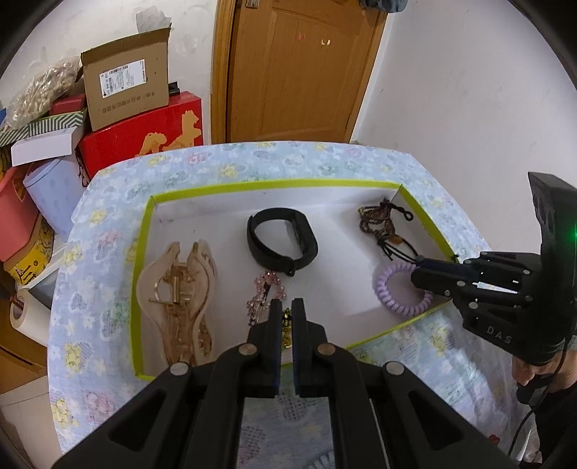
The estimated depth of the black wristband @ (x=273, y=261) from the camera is 167 millimeters.
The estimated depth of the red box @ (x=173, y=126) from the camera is 533 millimeters.
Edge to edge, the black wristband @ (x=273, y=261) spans 54 millimeters.
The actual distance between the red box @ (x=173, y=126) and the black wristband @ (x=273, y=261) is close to 620 millimeters.
